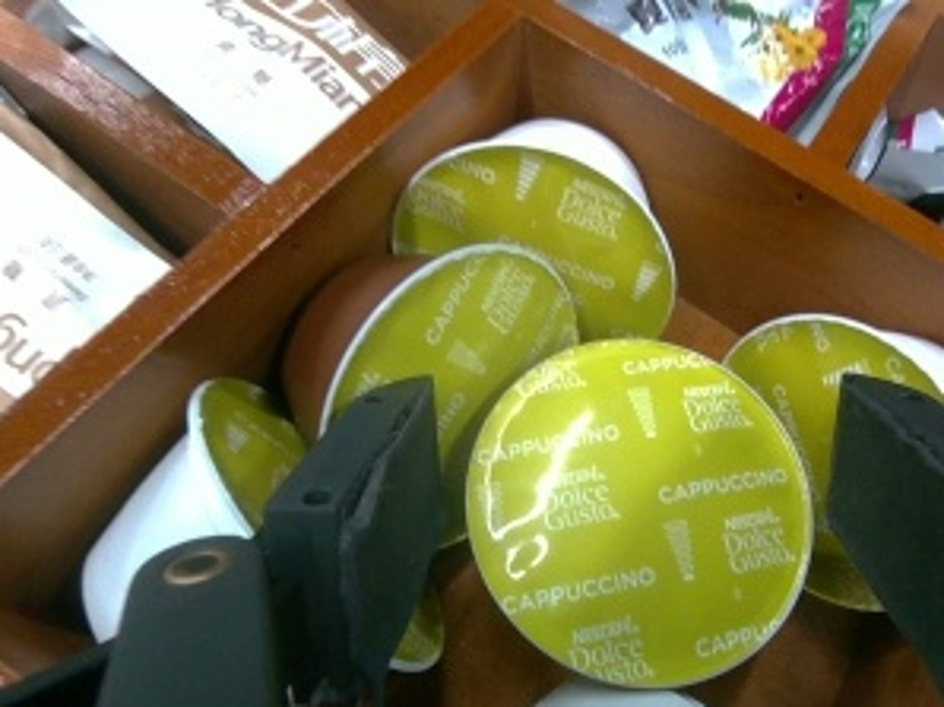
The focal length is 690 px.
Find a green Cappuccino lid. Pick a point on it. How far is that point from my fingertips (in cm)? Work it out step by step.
Where the fingertips would meet: pixel (629, 426), depth ≈ 11.4 cm
Green Cappuccino lid: pixel (641, 508), depth ≈ 10.3 cm
Forward = object depth - fingertip depth = 10.3 - 11.4 = -1.1 cm
Right of the fingertips ≈ 0.1 cm
Down from the fingertips ≈ 1.2 cm
Straight-line distance = √(forward² + right² + down²) = √((-1.1)² + 0.1² + 1.2²) = 1.6 cm
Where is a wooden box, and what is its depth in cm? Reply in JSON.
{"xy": [790, 242], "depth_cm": 13.1}
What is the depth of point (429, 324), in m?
0.10
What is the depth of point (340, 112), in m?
0.13
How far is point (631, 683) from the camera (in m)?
0.09
